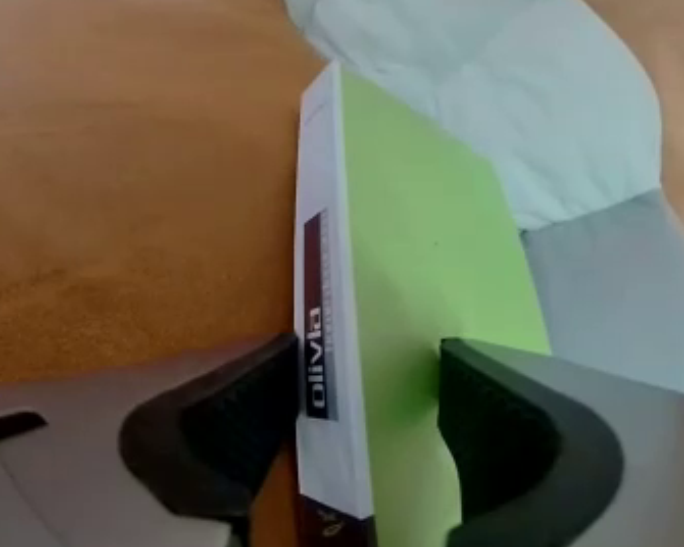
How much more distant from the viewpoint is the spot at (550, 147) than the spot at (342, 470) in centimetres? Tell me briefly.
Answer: 14.0 cm behind.
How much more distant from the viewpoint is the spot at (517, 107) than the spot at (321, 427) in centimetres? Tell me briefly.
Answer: 13.6 cm behind.
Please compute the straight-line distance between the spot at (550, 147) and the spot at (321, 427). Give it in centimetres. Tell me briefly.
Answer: Estimated: 28.3 cm.
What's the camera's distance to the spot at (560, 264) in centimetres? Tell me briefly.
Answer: 23.9 cm, roughly.
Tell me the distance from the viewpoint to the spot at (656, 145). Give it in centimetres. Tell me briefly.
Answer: It's about 19.3 cm away.
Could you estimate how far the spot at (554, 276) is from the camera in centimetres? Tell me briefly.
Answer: 23.9 cm.
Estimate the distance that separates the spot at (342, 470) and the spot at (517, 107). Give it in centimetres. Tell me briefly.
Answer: The distance is about 30.3 cm.
